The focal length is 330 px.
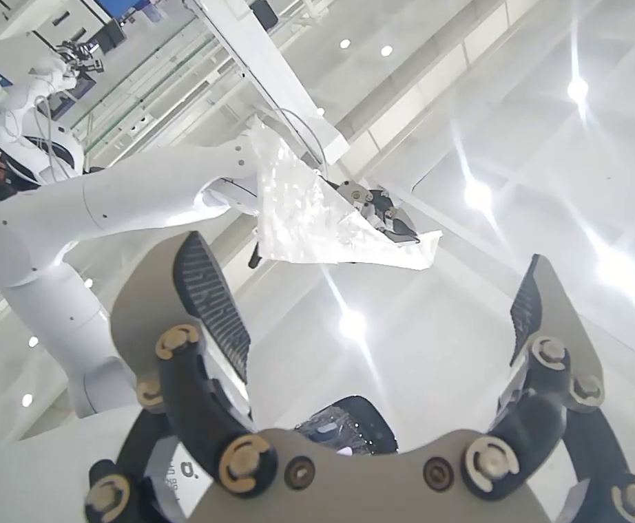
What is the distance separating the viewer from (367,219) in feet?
1.379

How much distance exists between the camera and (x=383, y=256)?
418 mm

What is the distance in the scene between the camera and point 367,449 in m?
0.555

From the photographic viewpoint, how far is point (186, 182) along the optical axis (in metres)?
0.444

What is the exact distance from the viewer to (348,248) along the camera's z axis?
41.9cm

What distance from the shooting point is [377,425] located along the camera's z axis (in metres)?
0.597

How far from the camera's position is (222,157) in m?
0.444
